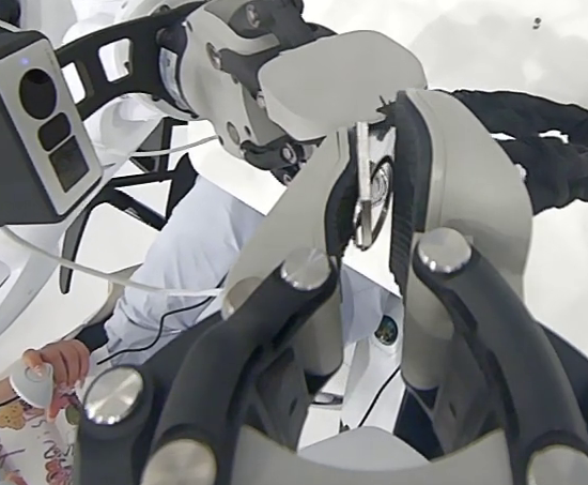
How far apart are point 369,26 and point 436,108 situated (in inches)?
16.75

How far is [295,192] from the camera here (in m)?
0.11

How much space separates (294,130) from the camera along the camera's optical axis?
169 mm

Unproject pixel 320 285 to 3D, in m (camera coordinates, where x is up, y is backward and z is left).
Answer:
(-0.007, -0.088, -0.004)

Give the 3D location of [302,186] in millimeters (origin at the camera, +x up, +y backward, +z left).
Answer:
(12, -111, -1)

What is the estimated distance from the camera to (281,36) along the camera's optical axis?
0.633ft

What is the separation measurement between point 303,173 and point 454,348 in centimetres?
4.9

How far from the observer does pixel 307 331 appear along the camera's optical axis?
0.09 meters

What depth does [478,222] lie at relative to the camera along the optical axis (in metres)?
0.10

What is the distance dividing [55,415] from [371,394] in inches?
18.87

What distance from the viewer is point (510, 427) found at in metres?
0.07

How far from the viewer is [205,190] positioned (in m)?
0.87

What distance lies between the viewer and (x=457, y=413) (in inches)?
3.49

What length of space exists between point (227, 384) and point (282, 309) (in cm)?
1.5

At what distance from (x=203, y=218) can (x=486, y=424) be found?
82.1cm

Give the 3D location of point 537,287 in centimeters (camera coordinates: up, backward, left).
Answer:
(-4.3, -42.2, -20.5)

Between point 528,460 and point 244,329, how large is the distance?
0.04m

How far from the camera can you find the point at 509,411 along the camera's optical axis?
6.7 centimetres
